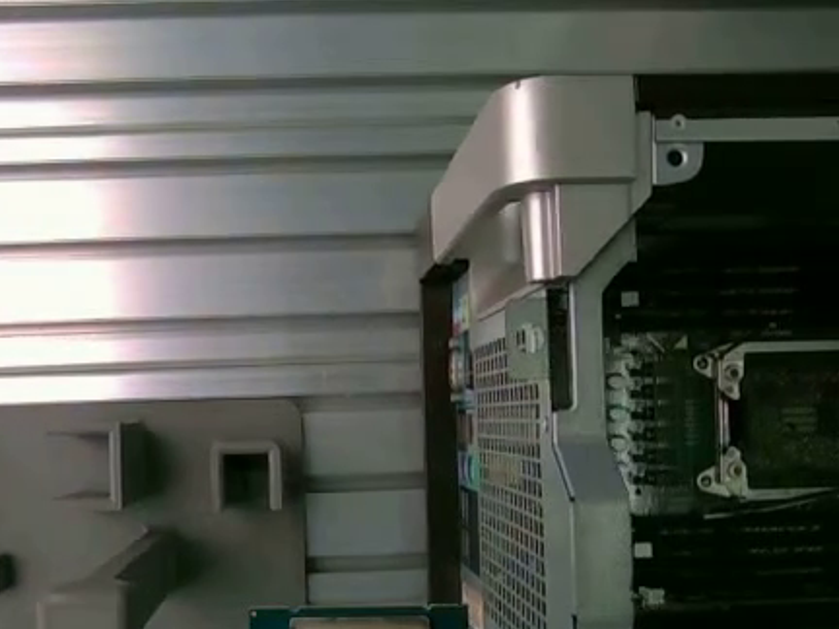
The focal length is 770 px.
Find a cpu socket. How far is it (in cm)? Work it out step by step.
Location: (805, 408)
Edges: (796, 343), (800, 494)
Apparent size = √((800 − 796)² + (494 − 343)²) = 151 px
Real size ≈ 7.2 cm
Distance = focal length × real size ÷ apparent size = 770 × 7.2 ÷ 151 = 36.7 cm
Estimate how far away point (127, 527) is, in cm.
37.2
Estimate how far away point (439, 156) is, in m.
0.39
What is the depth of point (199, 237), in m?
0.38
